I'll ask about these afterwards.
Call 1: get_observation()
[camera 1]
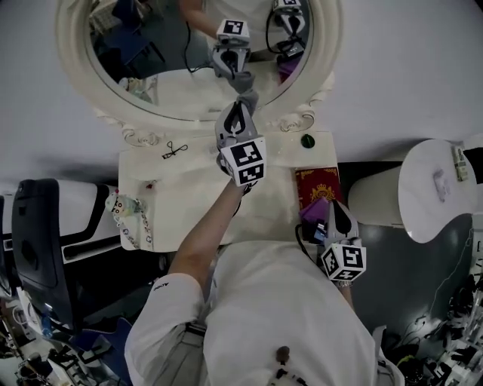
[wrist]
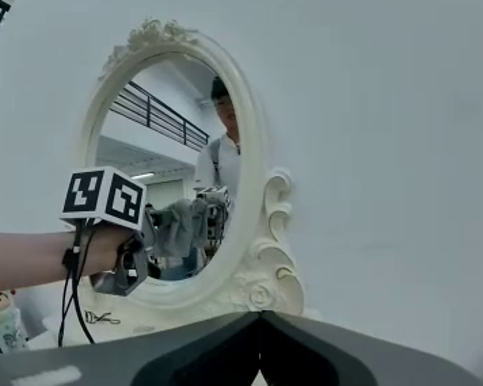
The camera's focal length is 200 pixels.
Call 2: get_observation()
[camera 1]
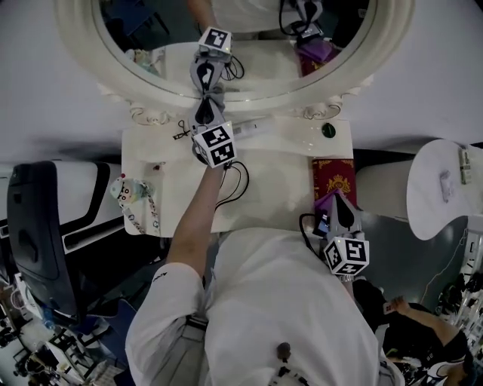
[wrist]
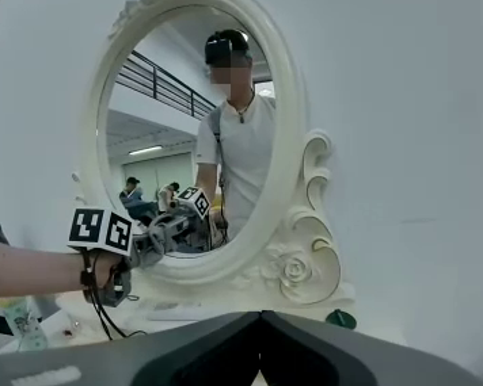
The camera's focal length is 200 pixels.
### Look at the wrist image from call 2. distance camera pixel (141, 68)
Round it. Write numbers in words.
Three hundred fifty-five centimetres.

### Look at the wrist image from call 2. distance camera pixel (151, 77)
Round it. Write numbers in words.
Three hundred seventy-nine centimetres.

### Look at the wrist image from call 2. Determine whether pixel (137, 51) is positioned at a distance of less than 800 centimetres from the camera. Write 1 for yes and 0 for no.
1

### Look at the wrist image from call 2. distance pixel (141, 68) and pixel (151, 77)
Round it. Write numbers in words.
Twenty-eight centimetres.

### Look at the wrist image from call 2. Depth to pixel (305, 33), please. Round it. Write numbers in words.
Thirty-one centimetres.

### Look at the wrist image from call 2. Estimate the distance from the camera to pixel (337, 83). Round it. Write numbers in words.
Thirty-one centimetres.

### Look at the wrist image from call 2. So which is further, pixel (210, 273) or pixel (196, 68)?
Pixel (196, 68).

